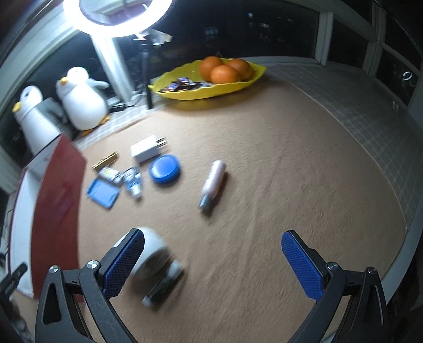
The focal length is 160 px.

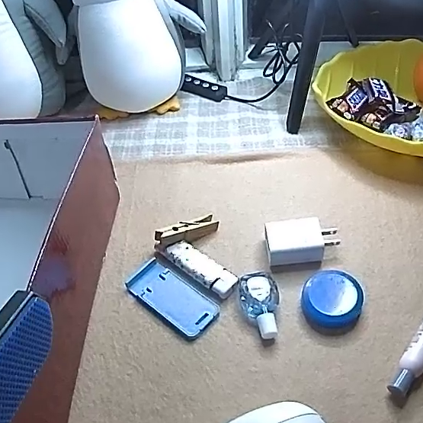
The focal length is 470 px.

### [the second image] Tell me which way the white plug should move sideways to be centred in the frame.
Left

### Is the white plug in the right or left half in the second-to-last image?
Left

